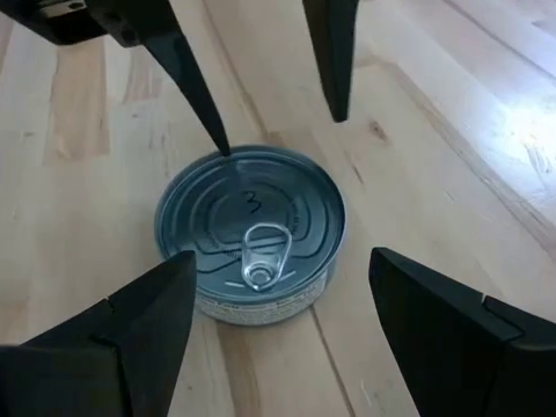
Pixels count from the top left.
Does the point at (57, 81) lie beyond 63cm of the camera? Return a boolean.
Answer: false
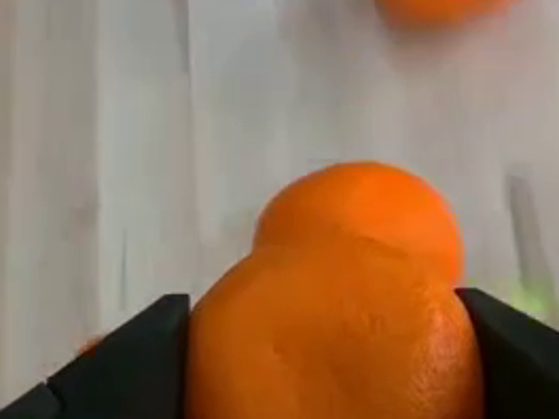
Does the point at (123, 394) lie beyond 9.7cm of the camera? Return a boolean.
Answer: false
